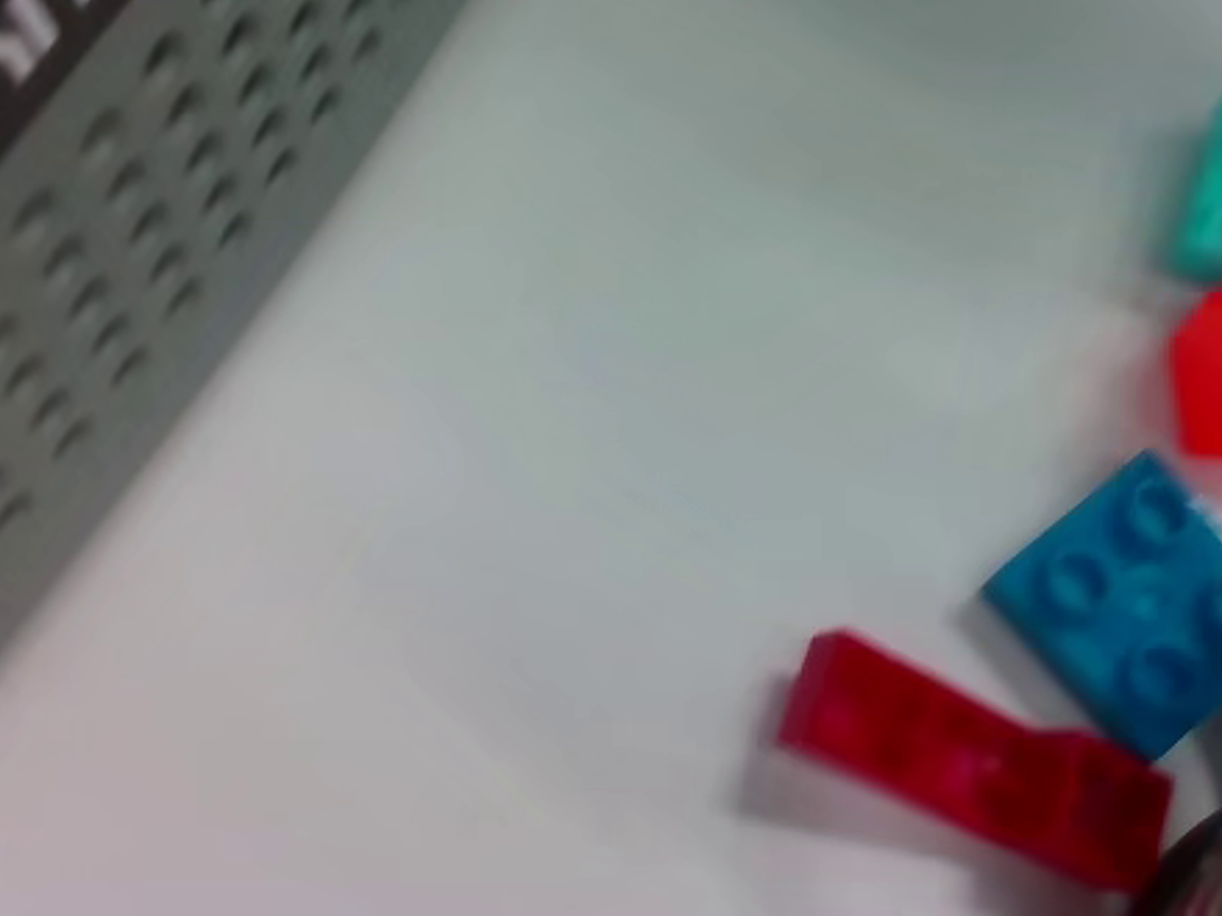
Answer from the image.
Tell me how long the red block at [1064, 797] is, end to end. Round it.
about 0.05m
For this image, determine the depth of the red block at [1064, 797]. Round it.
about 0.21m
